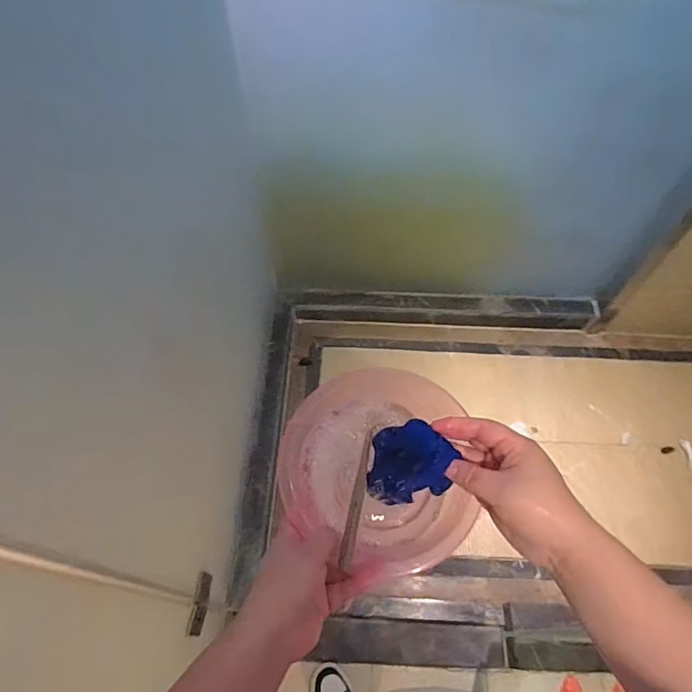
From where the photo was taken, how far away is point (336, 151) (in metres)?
1.640

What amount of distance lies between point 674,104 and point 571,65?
287 millimetres

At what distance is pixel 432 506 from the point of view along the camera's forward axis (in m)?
0.513

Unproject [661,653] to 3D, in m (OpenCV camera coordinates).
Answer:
(0.216, 0.210, 0.329)

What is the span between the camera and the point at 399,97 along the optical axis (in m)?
1.556

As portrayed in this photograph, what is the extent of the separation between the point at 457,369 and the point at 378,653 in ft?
2.951

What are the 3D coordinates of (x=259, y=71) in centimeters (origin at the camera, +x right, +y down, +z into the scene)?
(-25.1, -79.7, 139.5)

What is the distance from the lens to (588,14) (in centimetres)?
122.8

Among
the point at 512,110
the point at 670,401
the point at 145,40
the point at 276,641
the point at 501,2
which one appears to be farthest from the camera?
the point at 670,401

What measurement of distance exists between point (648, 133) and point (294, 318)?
121.4cm

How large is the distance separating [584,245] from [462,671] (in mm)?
1339

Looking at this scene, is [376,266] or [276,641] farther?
[376,266]

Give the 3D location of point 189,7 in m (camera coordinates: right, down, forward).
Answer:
(-0.274, -0.592, 0.841)

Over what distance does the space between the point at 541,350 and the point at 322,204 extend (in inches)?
39.27

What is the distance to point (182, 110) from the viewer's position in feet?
2.943

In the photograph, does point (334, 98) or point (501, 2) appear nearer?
point (501, 2)

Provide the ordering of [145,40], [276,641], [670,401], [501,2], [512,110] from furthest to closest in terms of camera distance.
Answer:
[670,401], [512,110], [501,2], [145,40], [276,641]

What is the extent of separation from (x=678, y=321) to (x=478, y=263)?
2.519 ft

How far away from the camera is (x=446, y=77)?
150.0 cm

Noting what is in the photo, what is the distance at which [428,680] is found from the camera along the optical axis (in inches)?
48.28

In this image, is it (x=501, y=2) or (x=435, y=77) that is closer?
(x=501, y=2)

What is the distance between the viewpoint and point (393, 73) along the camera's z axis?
1.530 m

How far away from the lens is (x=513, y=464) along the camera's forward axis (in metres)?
0.407
